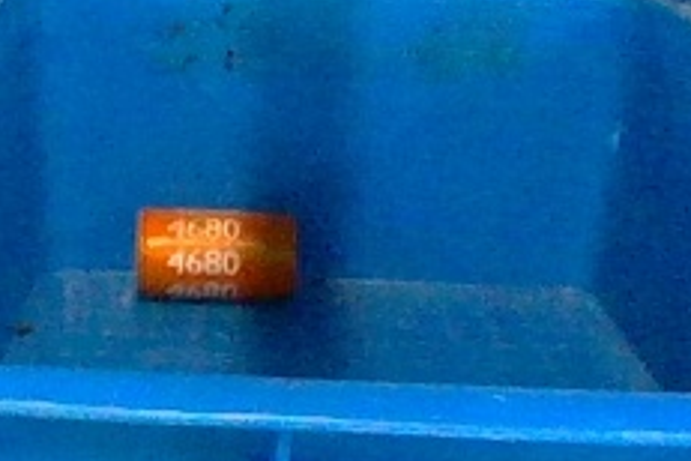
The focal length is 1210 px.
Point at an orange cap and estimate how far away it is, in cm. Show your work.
Position in the image: (213, 249)
Endpoints: (135, 252), (296, 258)
Apparent span = sqrt((296 - 135)^2 + (258 - 252)^2) = 161 px
Real span: about 7.9 cm
Distance from the camera = focal length * real span / apparent span = 1210 * 7.9 / 161 = 59.4 cm
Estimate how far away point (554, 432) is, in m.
0.188
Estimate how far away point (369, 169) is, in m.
0.608
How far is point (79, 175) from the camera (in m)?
0.611
